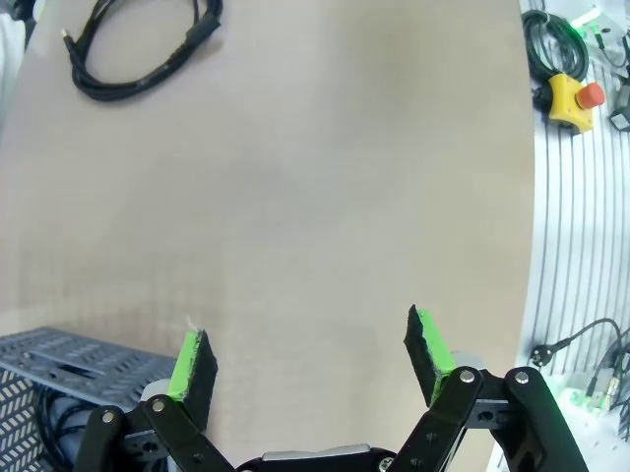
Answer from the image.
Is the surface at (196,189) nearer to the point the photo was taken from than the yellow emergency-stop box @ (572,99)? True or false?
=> True.
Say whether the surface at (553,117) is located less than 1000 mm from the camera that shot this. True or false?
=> True.
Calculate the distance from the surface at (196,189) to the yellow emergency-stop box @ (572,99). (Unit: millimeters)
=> Approximately 540 mm.
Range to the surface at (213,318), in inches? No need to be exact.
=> Around 12 in.
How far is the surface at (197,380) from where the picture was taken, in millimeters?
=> About 109 mm.
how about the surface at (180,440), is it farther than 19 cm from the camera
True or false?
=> False.
